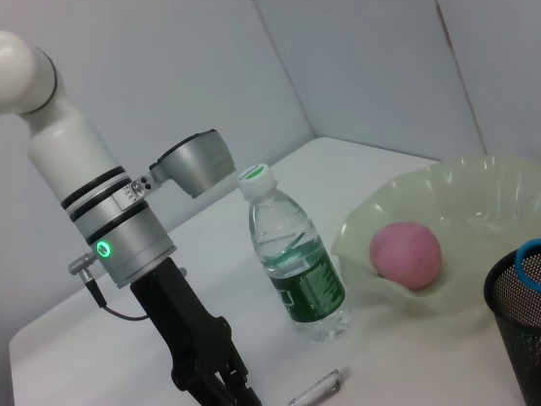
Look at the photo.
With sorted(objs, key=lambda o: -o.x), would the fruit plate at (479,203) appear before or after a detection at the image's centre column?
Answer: before
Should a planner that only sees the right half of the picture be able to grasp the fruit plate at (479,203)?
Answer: yes
